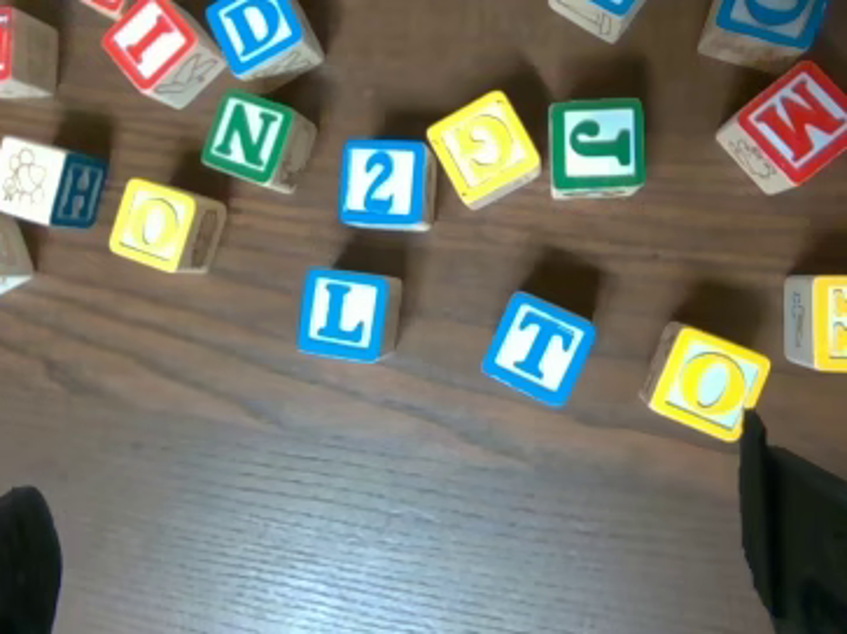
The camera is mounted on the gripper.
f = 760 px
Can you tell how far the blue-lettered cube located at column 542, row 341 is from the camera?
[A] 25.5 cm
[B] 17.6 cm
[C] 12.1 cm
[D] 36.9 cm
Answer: A
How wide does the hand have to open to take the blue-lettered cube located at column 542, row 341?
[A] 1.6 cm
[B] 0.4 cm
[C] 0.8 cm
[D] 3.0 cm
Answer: D
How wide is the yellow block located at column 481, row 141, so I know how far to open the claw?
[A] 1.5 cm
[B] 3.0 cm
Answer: B
